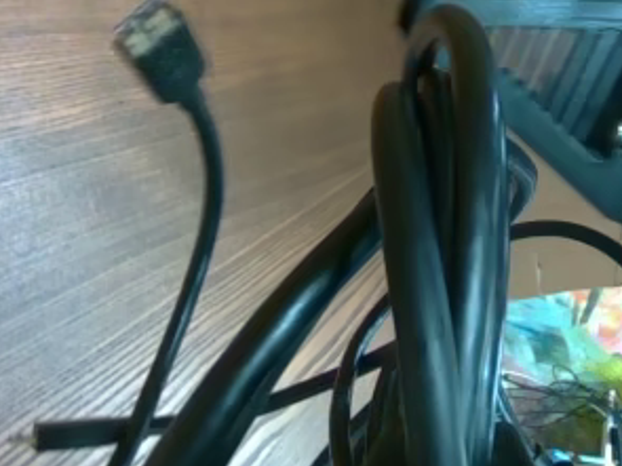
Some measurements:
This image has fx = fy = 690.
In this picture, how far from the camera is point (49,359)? Approximately 15.2 in.
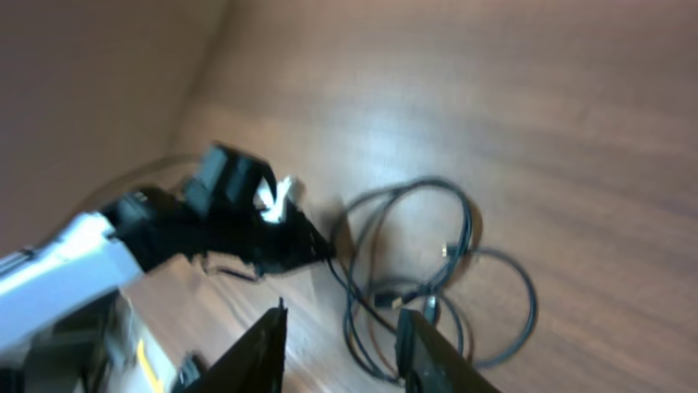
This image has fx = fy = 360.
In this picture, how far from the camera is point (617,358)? Approximately 12.9 in.
